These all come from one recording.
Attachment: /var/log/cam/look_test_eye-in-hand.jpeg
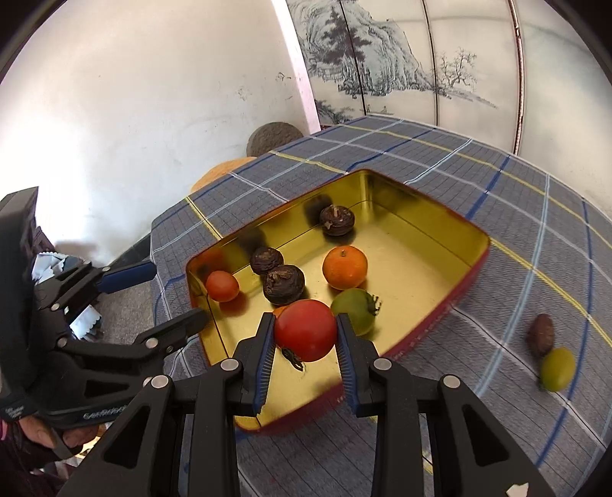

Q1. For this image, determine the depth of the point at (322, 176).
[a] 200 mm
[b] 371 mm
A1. [b]

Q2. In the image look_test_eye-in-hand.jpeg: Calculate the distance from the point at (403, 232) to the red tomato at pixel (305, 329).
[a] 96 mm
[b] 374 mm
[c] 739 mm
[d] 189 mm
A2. [d]

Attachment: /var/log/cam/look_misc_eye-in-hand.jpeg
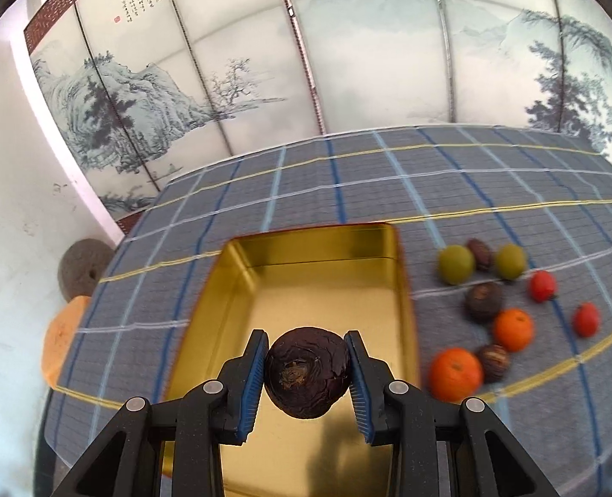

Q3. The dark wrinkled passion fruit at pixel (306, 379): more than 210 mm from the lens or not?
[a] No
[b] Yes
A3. [a]

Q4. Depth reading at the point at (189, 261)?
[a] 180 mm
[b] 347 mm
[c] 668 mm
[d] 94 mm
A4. [b]

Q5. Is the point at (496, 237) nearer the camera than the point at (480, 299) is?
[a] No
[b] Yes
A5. [a]

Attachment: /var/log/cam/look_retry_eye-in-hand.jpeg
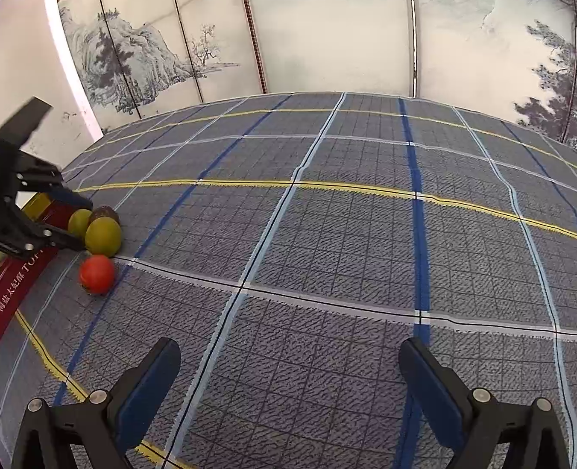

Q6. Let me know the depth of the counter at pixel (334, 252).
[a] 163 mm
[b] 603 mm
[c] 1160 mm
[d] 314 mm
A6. [a]

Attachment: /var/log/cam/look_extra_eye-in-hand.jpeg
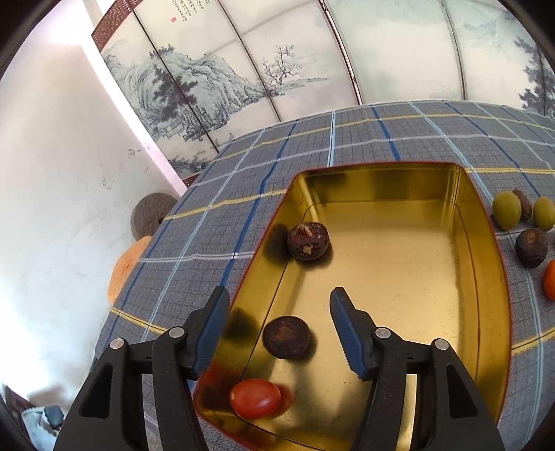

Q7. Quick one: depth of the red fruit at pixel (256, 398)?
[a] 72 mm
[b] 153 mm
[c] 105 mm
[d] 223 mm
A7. [c]

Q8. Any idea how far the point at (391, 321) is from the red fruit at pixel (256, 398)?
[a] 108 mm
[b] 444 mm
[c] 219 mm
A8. [a]

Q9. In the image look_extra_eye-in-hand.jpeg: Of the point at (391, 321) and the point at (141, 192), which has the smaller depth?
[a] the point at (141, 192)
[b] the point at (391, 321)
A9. [b]

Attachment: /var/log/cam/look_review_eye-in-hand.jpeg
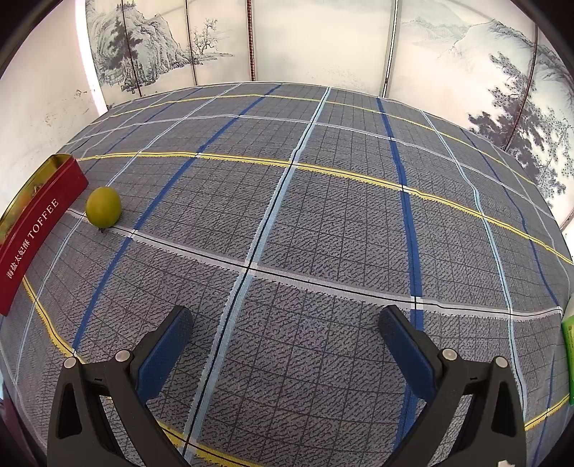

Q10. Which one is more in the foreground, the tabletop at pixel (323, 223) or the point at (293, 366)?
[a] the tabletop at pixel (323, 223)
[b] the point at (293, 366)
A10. [b]

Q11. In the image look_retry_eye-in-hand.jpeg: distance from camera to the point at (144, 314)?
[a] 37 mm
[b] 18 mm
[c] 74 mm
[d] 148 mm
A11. [d]

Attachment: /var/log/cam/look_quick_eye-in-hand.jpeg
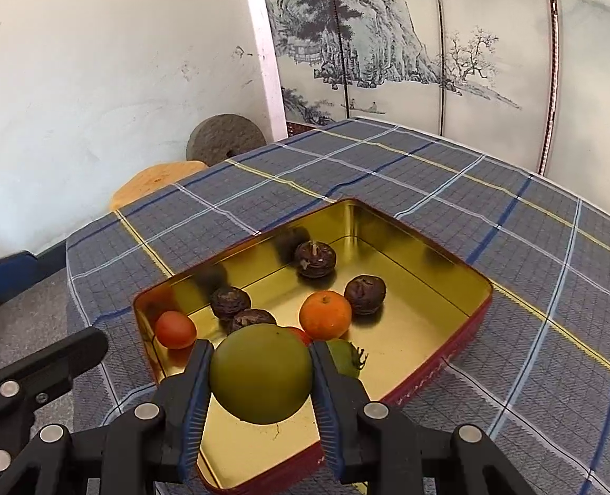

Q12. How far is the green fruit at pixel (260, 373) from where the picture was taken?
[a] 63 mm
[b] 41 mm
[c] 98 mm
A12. [c]

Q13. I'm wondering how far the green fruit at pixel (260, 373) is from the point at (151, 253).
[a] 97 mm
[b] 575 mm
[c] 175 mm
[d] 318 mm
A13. [d]

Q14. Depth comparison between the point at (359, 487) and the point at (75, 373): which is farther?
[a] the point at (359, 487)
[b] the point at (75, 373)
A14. [a]

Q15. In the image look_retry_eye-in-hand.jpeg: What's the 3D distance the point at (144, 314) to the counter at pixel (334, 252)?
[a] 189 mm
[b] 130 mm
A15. [b]

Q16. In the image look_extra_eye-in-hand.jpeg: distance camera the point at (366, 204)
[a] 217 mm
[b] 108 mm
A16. [a]

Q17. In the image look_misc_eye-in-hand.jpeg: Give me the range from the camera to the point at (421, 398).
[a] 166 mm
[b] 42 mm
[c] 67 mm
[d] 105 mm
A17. [c]

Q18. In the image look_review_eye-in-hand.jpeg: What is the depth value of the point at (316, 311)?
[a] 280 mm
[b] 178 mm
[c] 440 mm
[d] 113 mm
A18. [d]

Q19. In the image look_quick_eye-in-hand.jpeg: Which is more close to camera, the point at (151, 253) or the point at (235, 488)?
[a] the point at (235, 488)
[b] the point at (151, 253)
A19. [a]

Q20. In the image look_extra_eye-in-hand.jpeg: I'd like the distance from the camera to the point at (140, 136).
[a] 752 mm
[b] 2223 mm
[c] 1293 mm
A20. [c]

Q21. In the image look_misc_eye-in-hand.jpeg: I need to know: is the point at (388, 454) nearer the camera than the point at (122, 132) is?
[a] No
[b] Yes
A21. [b]

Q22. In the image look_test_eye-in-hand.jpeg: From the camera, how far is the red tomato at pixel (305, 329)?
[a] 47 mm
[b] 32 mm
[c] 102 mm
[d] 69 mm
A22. [c]

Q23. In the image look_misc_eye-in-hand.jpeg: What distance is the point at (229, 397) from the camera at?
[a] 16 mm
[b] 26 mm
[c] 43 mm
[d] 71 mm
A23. [d]

